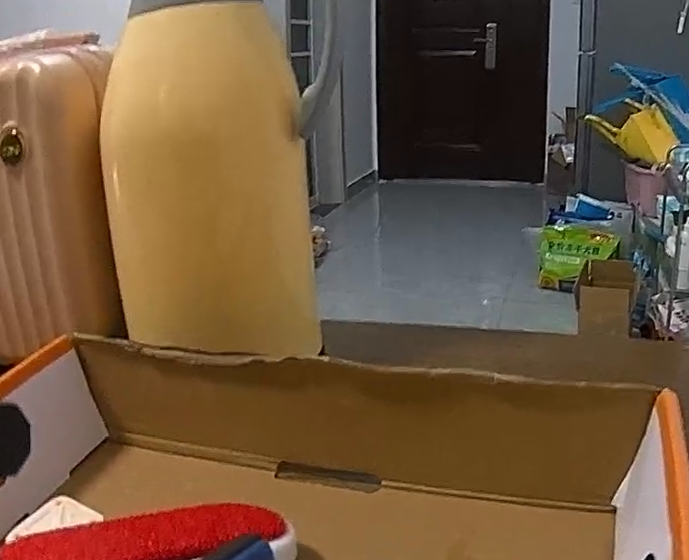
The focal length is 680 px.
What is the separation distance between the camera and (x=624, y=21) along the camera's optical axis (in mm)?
2508

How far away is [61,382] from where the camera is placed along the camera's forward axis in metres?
0.365

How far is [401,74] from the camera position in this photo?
4.573 metres

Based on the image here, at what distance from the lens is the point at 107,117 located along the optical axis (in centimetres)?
41.8

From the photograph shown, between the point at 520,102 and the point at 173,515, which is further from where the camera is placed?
the point at 520,102

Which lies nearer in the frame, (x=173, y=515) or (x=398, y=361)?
(x=173, y=515)

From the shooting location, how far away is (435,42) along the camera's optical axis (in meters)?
4.429

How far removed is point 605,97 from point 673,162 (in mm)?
764

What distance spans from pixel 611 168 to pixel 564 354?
8.244ft

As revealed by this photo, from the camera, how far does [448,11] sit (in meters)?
4.341

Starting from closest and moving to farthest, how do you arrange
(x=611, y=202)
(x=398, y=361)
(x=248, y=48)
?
(x=248, y=48), (x=398, y=361), (x=611, y=202)

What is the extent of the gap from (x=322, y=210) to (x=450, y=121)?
1.157 meters

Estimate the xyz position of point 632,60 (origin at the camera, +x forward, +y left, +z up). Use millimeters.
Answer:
(2545, -1141, 955)

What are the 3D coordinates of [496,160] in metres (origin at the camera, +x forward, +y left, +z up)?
(4.522, -1.013, 0.832)

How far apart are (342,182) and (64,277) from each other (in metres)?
3.786

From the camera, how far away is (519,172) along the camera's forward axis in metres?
4.492

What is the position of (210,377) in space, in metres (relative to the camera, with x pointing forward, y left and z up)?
(0.349, 0.071, -0.049)

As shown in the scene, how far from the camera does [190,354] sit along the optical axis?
35.1cm

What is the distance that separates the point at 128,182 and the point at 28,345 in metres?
0.161

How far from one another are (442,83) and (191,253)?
4345 millimetres

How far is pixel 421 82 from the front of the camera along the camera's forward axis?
14.899 feet

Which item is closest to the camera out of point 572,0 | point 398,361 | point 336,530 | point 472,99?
point 336,530

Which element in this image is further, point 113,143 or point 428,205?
point 428,205
